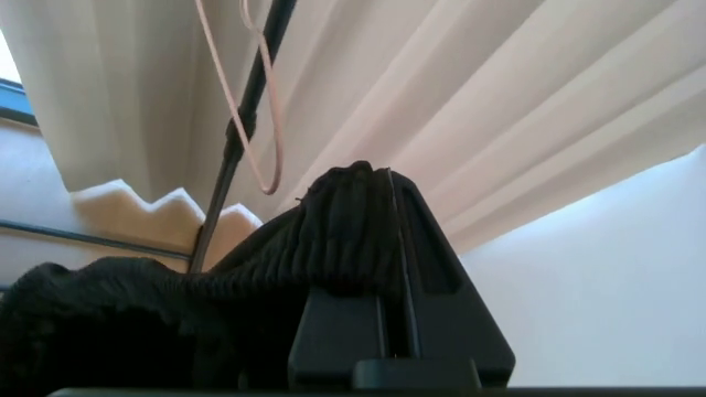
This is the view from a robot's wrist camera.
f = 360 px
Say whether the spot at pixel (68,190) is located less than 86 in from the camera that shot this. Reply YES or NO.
YES
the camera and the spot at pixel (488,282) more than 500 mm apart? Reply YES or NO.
YES
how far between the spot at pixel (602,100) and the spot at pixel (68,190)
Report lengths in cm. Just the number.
140
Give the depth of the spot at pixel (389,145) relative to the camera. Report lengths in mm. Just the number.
886
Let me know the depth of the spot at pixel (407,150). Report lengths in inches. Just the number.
34
